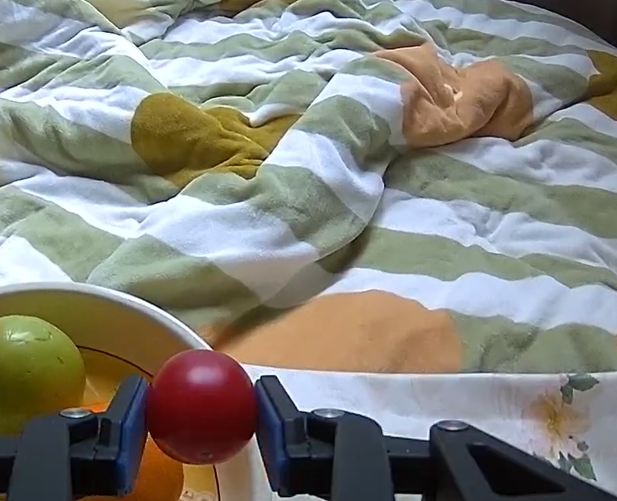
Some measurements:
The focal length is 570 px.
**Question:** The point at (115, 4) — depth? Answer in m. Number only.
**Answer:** 0.786

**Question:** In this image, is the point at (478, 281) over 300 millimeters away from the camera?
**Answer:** yes

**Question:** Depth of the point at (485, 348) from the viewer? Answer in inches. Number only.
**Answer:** 17.0

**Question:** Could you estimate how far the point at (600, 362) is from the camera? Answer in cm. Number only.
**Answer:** 41.1

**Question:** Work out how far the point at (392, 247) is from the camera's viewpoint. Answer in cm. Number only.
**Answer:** 56.0

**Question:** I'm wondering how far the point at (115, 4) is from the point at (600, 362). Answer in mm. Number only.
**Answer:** 802

